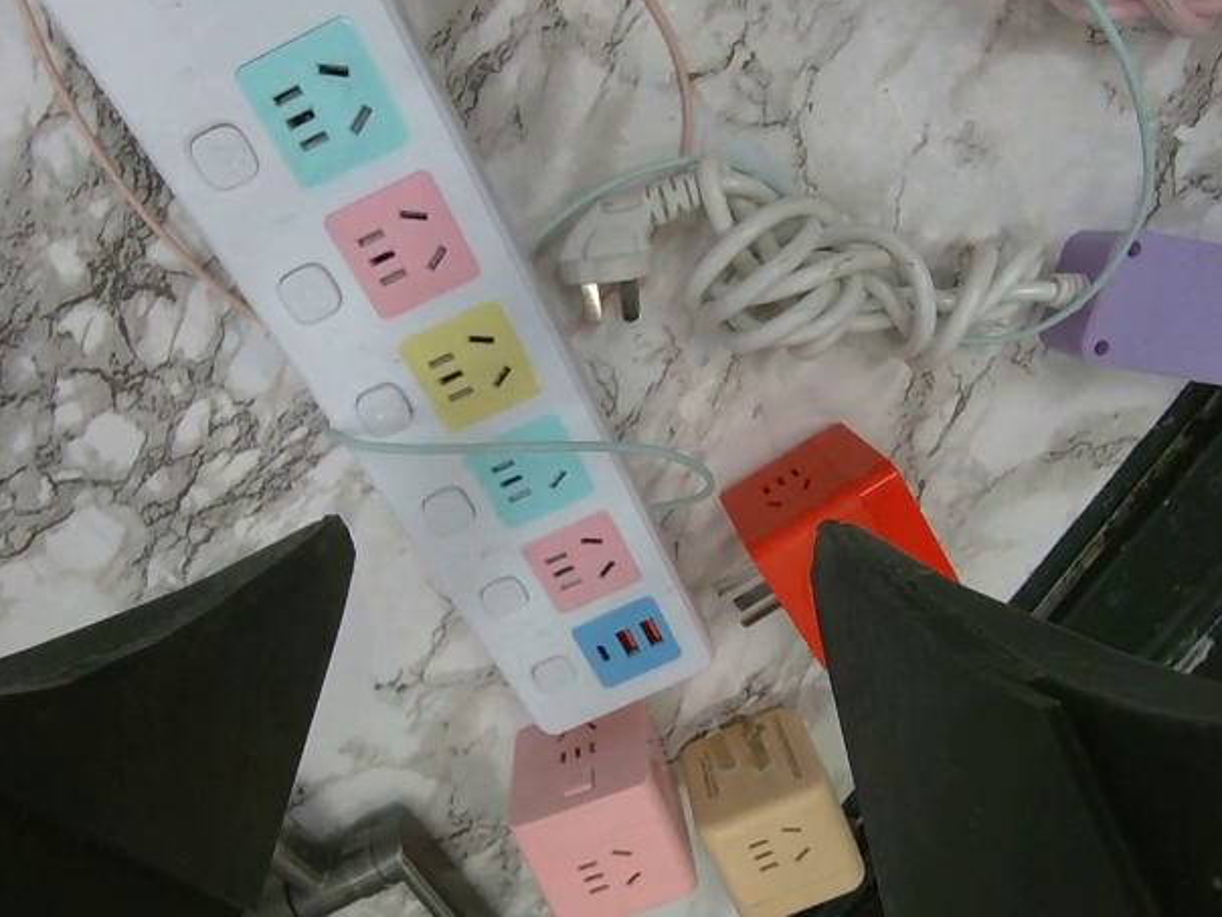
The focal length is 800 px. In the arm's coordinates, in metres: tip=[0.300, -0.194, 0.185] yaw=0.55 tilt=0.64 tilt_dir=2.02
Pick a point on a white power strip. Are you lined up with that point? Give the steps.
White power strip: at (278, 92)
Where the gripper would land if it went straight down: (574, 415)
Gap right in the picture ≈ -0.077 m
Gap up in the picture ≈ 0.094 m
Picture right, in the arm's axes = (cos(yaw), sin(yaw)) = (cos(0.55), sin(0.55)) = (0.853, 0.523)
Picture up, in the arm's axes = (-sin(yaw), cos(yaw)) = (-0.523, 0.853)
Move = gap right * picture right + gap up * picture up = -0.077 * (0.853, 0.523) + 0.094 * (-0.523, 0.853) = (-0.115, 0.040) m
Target = tip + move = (0.300, -0.194) + (-0.115, 0.040) = (0.185, -0.154) m
Distance to move = sqrt((-0.115)^2 + 0.040^2) = 0.122 m
Lined up (within 0.02 m)? 0.122 >= 0.02, so no
